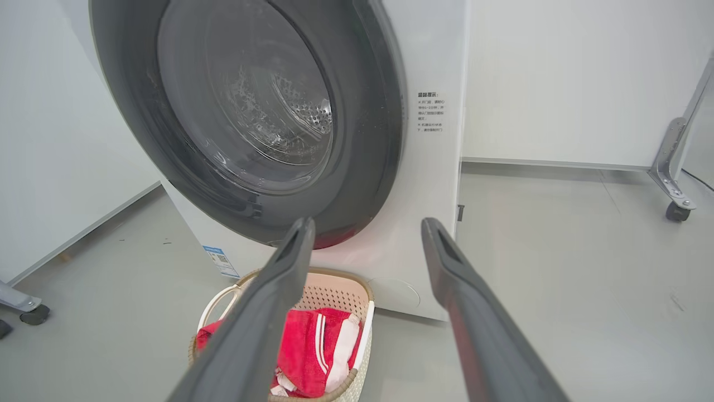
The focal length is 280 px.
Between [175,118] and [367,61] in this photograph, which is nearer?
[367,61]

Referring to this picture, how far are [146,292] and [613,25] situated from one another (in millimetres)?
1336

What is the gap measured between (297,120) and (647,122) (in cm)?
91.3

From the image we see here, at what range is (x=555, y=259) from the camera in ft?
2.069

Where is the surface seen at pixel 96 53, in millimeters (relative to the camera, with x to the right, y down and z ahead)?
(-370, -207, 372)

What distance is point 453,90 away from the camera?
0.904 feet

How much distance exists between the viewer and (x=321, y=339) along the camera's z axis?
468mm

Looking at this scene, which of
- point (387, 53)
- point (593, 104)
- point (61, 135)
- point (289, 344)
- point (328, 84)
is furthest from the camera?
point (61, 135)

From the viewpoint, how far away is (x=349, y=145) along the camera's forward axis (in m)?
0.316

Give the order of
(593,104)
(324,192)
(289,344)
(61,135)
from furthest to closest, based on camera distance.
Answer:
(61,135)
(593,104)
(289,344)
(324,192)

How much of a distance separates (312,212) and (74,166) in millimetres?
967

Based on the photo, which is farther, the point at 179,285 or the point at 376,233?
the point at 179,285

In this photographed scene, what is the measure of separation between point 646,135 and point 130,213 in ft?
5.751

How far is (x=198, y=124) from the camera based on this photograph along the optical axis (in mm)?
447

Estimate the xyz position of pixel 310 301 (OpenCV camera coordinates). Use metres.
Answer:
(-0.092, 0.209, 0.562)

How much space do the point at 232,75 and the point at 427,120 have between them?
0.300 m

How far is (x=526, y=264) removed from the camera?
2.069 ft

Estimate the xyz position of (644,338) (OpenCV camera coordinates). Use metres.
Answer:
(0.513, 0.248, 0.459)

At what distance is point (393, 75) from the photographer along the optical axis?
0.812ft

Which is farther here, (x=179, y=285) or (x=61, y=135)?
(x=61, y=135)

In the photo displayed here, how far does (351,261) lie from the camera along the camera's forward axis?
1.592 ft

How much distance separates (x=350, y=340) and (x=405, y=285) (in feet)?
0.436

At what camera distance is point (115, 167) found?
0.964 m
